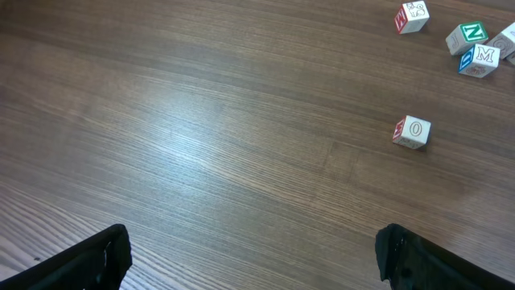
**Question:** Figure out the distance from the fingertips to the pale numbered cube at <479, 59>. Tell me briefly.
**Answer:** About 0.427 m from the pale numbered cube at <479, 59>.

